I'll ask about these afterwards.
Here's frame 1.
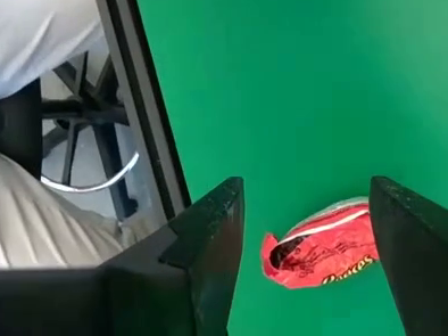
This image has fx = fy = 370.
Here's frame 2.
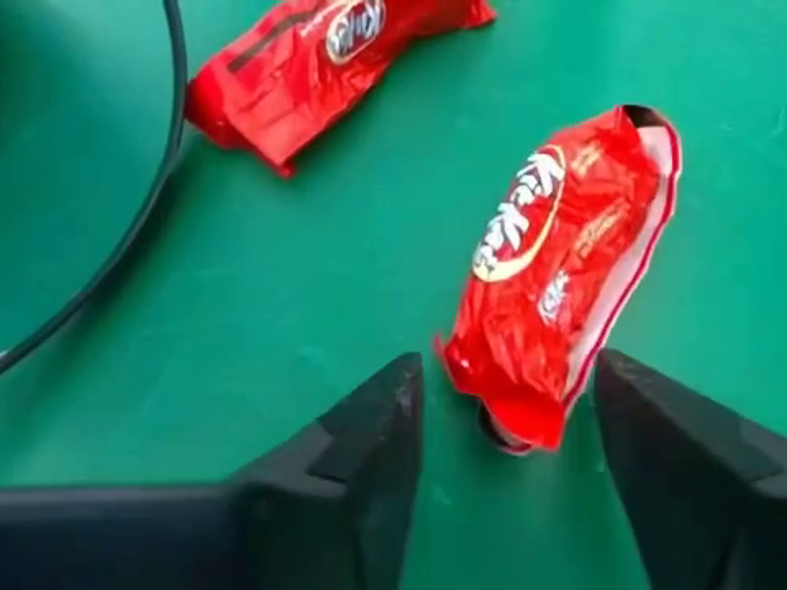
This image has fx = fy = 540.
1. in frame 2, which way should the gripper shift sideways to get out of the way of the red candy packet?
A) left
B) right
A
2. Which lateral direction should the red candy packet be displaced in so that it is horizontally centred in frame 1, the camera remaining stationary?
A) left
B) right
A
